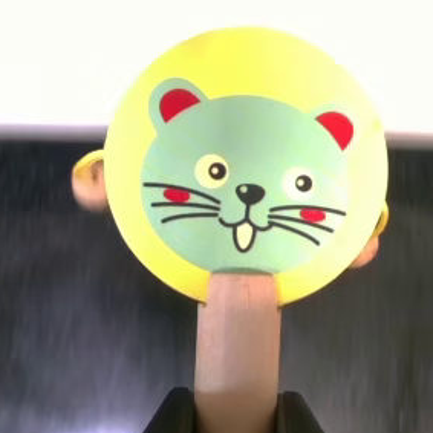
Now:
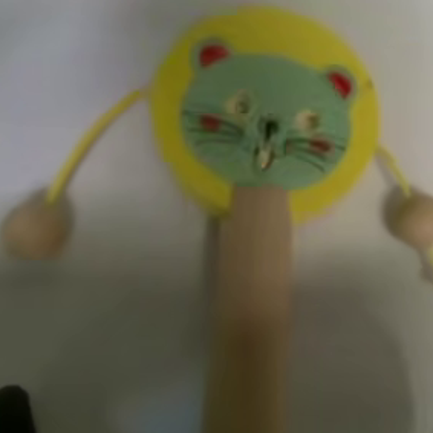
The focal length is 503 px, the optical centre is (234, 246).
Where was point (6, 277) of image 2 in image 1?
out of view
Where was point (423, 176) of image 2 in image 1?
out of view
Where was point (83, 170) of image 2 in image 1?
out of view
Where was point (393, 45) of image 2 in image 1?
out of view
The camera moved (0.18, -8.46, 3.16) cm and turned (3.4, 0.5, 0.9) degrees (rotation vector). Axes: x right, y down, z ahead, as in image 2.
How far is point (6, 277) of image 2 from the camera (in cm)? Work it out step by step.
In image 1: out of view, so can't triangulate
Depth: about 11.0 cm
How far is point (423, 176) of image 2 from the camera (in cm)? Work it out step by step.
In image 1: out of view, so can't triangulate
Depth: about 12.8 cm
